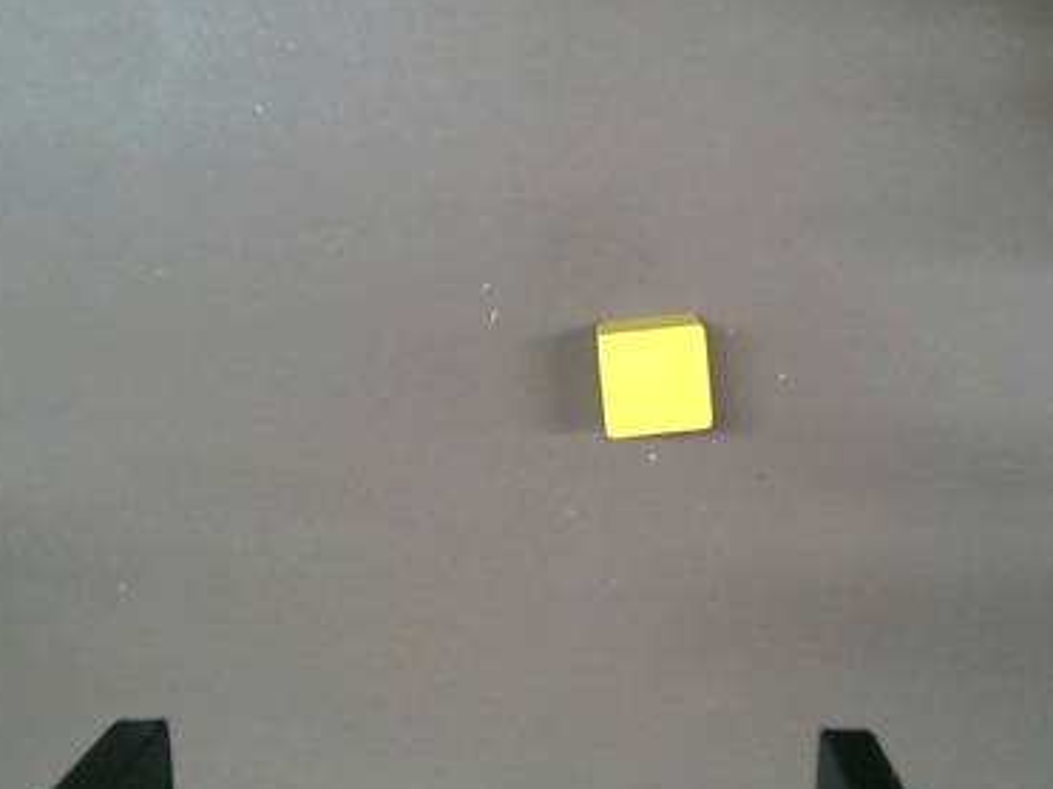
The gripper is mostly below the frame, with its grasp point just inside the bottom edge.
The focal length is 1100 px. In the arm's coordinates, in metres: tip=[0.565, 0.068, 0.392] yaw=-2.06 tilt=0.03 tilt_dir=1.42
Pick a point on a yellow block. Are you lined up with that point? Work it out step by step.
Yellow block: pixel (648, 359)
Going straight down, the gripper lands at: (573, 374)
Offset right in the picture ≈ 0.036 m
Offset up in the picture ≈ 0.015 m
Picture right, in the arm's axes = (cos(yaw), sin(yaw)) = (cos(-2.06), sin(-2.06)) = (-0.470, -0.883)
Picture up, in the arm's axes = (-sin(yaw), cos(yaw)) = (0.883, -0.470)
Move = offset right · picture right + offset up · picture up = 0.036 · (-0.470, -0.883) + 0.015 · (0.883, -0.470) = (-0.004, -0.039) m
New position = tip + move = (0.565, 0.068) + (-0.004, -0.039) = (0.561, 0.029) m
Length of the move = √((-0.004)² + (-0.039)²) = 0.039 m
Lined up (within 0.02 m)? 0.039 ≥ 0.02, so no
